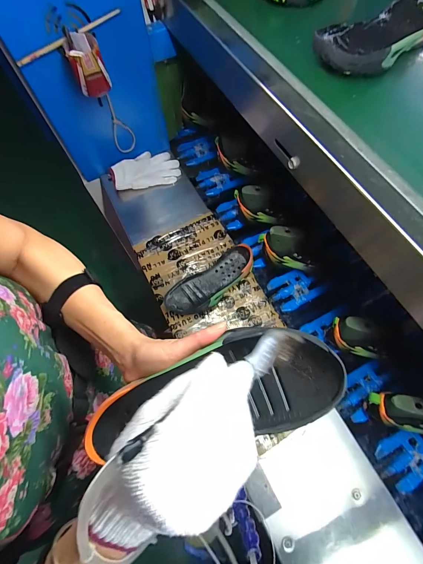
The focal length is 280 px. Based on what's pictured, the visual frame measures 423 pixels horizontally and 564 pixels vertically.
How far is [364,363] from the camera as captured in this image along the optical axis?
0.646 m

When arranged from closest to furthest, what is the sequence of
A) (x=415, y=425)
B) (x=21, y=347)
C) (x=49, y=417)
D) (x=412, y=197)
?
(x=21, y=347)
(x=49, y=417)
(x=412, y=197)
(x=415, y=425)

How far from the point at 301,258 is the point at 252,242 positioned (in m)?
0.151

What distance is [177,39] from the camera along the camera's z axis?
0.641 metres

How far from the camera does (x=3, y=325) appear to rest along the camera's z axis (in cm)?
21.8

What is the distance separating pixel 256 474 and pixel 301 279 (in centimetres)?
44.2

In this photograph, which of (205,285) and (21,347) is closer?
(21,347)

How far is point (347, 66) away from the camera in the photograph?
0.398 m

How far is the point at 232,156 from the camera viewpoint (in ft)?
2.603

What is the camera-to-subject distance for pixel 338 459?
1038 mm

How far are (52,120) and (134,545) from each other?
85.0 cm

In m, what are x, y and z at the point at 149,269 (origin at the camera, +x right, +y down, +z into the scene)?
(-0.157, -0.033, 0.711)

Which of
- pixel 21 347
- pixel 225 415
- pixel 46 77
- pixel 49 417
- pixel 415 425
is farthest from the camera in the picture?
pixel 46 77

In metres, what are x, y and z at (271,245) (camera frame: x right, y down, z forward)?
(0.145, -0.089, 0.681)

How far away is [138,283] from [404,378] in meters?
1.111

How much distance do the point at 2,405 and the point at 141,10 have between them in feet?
2.573

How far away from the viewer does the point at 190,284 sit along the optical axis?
2.224 feet

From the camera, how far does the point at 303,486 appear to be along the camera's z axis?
1.029m

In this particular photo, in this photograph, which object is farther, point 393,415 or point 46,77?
point 46,77

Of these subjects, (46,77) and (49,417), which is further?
(46,77)

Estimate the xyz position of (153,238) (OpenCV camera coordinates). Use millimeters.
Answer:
(-155, -116, 747)

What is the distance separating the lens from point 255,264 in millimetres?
750

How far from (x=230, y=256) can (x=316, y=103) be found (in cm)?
37.1
